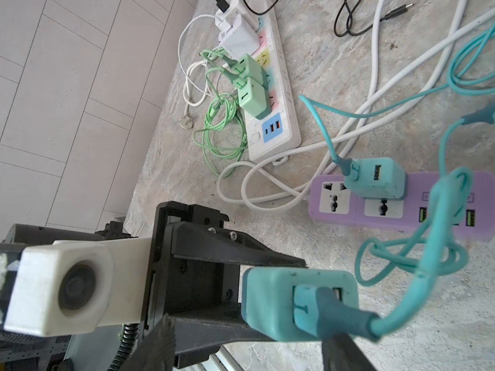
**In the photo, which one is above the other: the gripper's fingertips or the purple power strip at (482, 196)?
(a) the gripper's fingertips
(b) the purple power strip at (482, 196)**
b

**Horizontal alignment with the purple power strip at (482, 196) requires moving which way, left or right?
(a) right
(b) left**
a

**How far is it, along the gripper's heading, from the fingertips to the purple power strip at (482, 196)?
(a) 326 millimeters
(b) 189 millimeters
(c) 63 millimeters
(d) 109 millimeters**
d

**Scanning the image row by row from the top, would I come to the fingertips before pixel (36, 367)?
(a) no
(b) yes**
b

